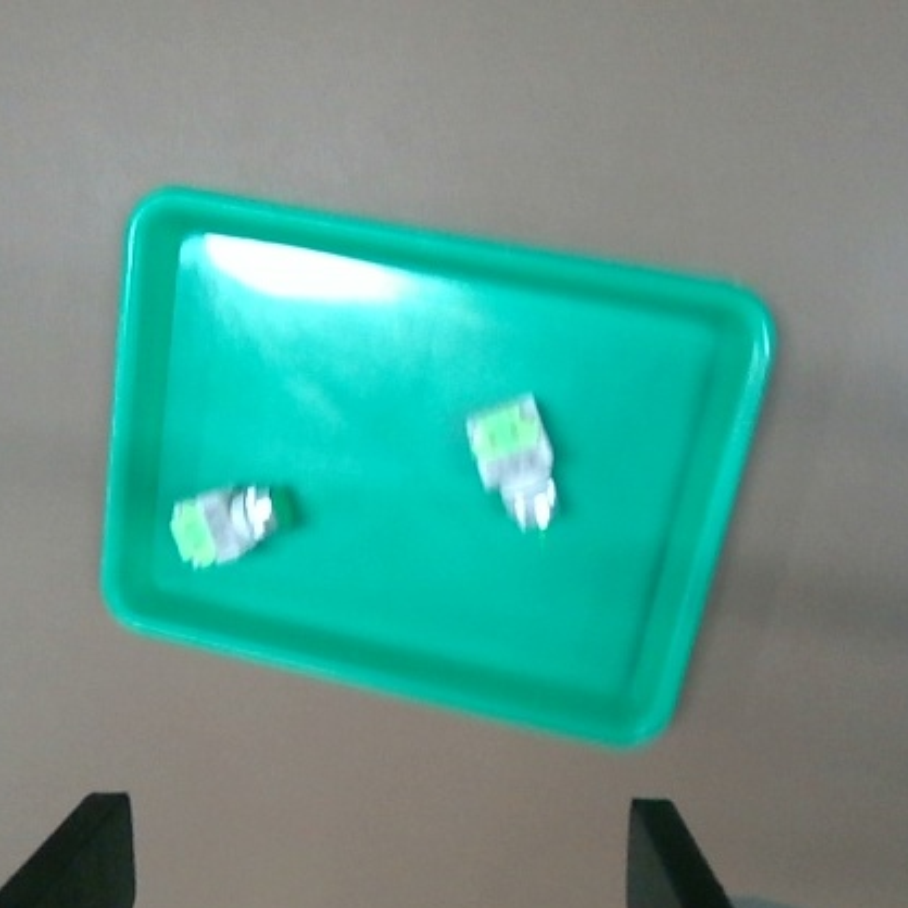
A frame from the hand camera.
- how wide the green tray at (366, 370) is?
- 33.6 cm
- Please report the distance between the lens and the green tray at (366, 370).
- 46.5 cm
